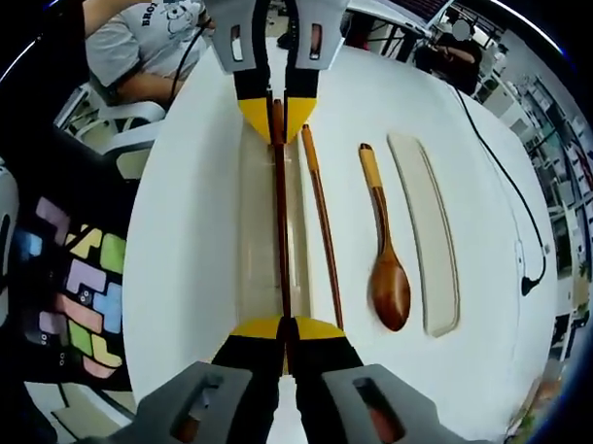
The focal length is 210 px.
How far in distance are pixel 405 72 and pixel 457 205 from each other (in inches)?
13.14

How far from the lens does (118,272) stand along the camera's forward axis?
15.9 cm

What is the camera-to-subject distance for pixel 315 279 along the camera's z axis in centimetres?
16.0

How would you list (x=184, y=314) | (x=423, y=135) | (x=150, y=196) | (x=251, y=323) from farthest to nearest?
1. (x=423, y=135)
2. (x=150, y=196)
3. (x=184, y=314)
4. (x=251, y=323)

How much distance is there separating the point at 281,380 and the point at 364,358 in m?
0.07

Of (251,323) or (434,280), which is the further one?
(434,280)

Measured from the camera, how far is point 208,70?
24.1 cm

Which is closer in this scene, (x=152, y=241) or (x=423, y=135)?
(x=152, y=241)

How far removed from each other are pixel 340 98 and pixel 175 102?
22.8 centimetres

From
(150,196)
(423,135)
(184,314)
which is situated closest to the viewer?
(184,314)

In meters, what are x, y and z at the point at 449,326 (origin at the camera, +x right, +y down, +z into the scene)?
(0.168, 0.112, 0.154)

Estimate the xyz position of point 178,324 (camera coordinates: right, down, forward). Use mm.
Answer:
(-96, 84, 133)

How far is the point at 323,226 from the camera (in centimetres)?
17.5

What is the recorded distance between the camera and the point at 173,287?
0.14 m

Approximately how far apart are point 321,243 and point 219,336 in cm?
11.4

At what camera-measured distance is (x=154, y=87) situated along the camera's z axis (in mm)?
352

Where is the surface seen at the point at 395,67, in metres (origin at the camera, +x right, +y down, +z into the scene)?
(0.221, -0.341, 0.317)

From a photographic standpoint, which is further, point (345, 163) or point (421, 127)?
point (421, 127)

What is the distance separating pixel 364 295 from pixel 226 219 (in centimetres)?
13.3

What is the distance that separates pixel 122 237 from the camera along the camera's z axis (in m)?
0.17

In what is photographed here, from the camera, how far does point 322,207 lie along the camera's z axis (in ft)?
0.59

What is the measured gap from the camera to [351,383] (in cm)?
4.9

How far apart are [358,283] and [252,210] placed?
109 millimetres
